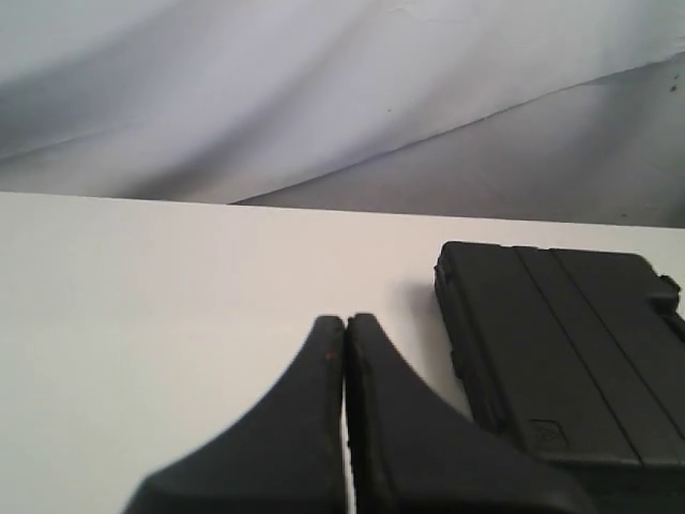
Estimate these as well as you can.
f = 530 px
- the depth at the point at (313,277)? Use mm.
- 564 millimetres.
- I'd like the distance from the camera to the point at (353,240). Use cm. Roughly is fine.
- 64 centimetres.
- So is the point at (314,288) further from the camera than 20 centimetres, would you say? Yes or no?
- Yes.
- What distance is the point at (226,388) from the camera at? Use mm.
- 417 millimetres.
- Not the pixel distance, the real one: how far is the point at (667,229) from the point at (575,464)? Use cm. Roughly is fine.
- 55 centimetres.
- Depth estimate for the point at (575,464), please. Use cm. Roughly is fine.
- 32 centimetres.
